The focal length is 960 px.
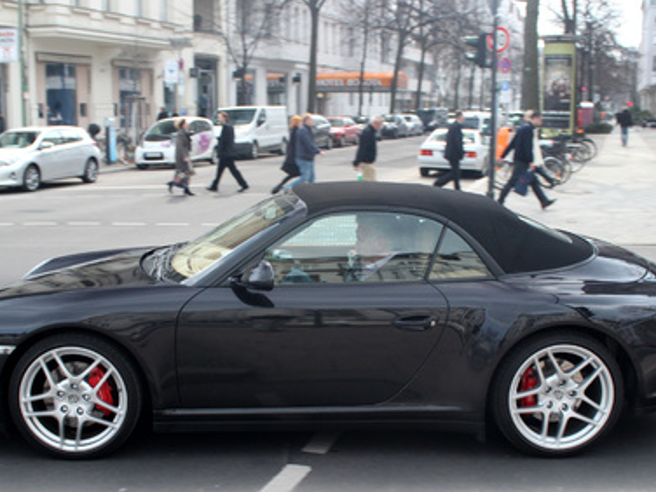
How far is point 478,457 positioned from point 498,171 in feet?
72.8

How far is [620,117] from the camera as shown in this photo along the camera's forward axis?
146 feet

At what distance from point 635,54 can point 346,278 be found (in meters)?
68.1

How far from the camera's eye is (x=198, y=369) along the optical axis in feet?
15.6

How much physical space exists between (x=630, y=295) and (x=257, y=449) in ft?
7.00

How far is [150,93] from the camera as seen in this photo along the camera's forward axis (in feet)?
149

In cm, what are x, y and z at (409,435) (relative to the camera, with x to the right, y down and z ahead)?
(46, 106, 537)

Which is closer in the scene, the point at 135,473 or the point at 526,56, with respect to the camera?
the point at 135,473

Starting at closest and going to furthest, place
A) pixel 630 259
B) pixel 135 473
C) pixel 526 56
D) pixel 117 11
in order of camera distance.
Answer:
pixel 135 473
pixel 630 259
pixel 526 56
pixel 117 11

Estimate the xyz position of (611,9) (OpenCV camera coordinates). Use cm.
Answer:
(1839, -1532, 6304)

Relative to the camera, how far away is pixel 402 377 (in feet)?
15.9

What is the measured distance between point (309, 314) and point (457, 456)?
1114 mm

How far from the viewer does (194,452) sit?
5.03 metres

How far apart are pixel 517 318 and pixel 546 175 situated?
16766 millimetres

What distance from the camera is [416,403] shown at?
15.9ft

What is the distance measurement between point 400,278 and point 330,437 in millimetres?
1013

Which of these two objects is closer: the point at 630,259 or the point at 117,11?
the point at 630,259

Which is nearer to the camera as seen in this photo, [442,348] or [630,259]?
[442,348]

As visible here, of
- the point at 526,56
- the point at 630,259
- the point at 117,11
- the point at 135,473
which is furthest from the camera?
the point at 117,11

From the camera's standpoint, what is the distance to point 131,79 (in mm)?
43601

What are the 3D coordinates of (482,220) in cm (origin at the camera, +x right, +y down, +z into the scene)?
(84, -14, 523)

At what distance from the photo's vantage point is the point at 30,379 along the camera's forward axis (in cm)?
478

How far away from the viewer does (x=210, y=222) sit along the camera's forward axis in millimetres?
16268
